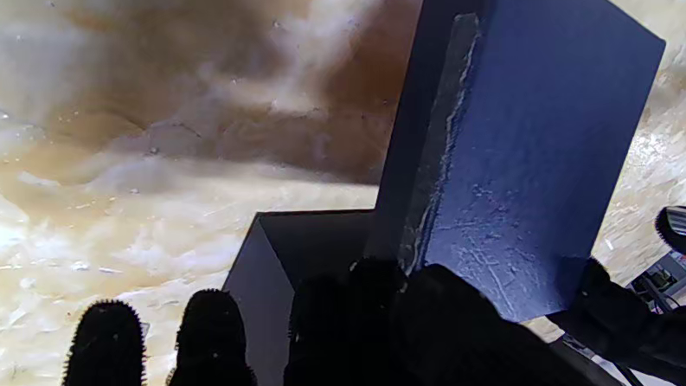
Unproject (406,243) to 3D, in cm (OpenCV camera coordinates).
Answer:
(1.6, 1.3, 12.3)

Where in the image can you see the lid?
(542, 143)

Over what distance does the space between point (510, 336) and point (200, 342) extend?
6.7 cm

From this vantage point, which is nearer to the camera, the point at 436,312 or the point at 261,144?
the point at 436,312

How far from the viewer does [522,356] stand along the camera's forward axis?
0.220 feet

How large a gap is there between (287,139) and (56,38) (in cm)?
9.3

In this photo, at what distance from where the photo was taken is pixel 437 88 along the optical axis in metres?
0.121

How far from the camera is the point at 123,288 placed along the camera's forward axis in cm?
22.7

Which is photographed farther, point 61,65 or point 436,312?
point 61,65

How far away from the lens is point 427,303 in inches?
3.20

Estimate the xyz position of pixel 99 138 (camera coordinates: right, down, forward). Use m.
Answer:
(-0.085, -0.018, 0.167)

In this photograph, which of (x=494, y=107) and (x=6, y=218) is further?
(x=6, y=218)

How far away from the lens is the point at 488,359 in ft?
0.220

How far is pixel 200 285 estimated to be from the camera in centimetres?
25.3

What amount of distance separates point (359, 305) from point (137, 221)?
131 millimetres

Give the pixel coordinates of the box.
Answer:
[291, 265]

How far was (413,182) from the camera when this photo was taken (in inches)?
4.89

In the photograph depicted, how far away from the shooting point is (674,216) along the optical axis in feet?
0.685

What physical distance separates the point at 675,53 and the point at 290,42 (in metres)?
0.277
